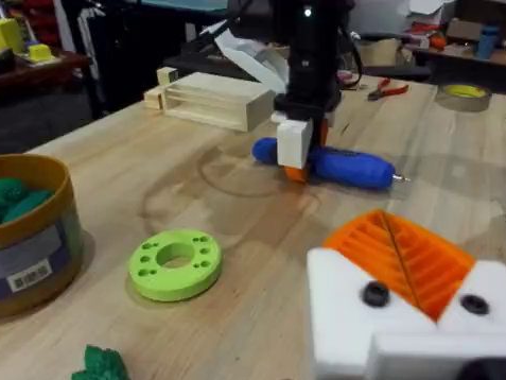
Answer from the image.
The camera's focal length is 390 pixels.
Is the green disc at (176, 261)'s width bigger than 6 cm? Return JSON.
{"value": true}
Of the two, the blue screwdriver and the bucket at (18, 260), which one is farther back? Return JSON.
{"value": "blue screwdriver"}
